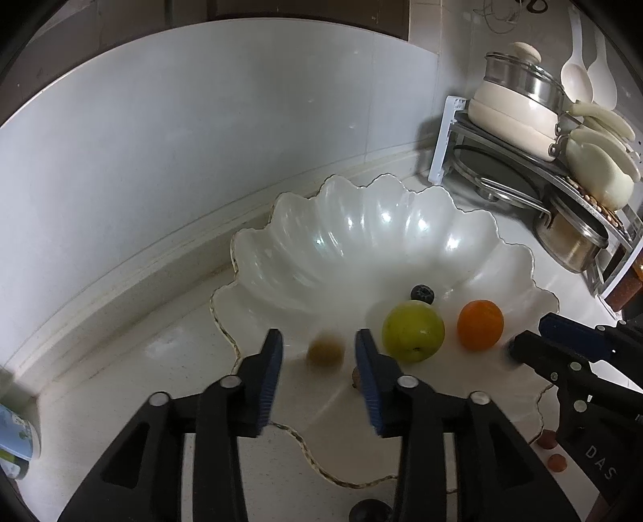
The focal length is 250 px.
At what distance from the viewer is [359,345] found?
0.357ft

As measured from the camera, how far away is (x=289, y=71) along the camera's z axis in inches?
6.99

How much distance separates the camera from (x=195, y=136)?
16.8 centimetres

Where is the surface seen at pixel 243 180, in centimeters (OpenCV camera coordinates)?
(-7.6, -9.2, 23.0)

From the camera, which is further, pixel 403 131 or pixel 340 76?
pixel 403 131

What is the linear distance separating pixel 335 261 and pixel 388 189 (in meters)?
0.101

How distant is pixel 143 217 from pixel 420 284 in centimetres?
27.3

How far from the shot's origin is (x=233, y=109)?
174mm

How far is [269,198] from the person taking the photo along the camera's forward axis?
26.4 centimetres

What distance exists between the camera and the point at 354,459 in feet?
0.383

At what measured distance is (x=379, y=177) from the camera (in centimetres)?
25.5

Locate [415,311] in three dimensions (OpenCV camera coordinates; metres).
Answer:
(0.067, 0.028, 0.162)

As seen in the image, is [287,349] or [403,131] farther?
[403,131]

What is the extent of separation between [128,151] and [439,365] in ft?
1.008

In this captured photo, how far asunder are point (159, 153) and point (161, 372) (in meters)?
0.190

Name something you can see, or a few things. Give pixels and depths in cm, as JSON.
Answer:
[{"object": "white scalloped glossy bowl", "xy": [362, 241], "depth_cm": 25.5}]

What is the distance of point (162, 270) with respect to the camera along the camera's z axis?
209 millimetres

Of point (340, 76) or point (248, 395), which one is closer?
point (248, 395)
